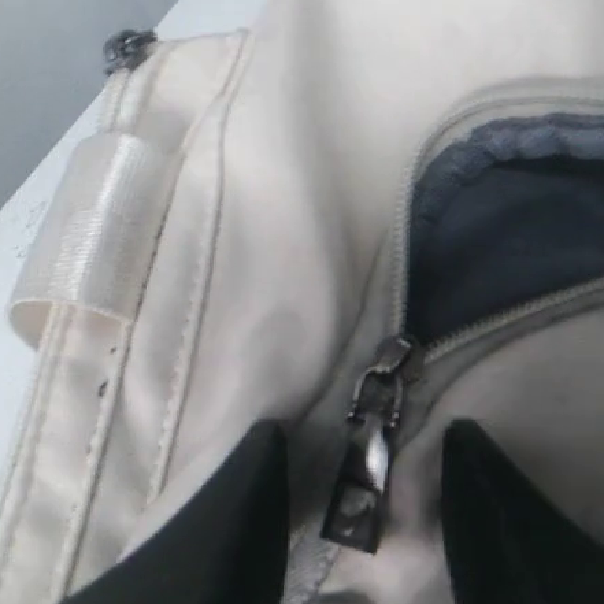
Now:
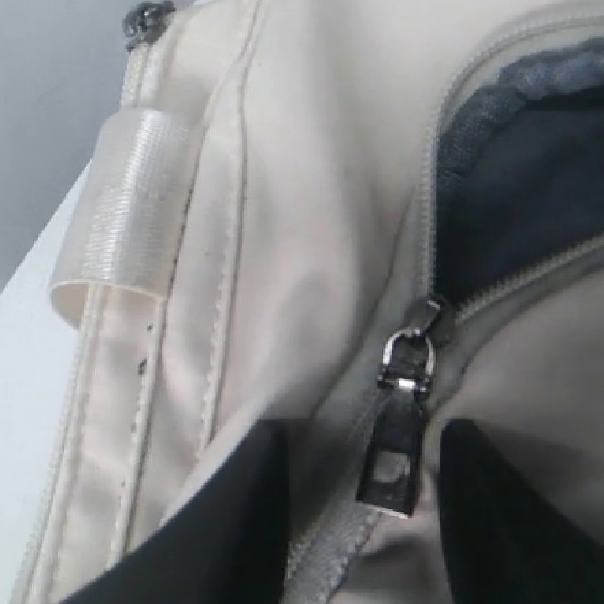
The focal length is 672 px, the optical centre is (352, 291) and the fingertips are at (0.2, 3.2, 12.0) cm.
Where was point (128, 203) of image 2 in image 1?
[100, 225]
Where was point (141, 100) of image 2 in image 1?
[118, 125]
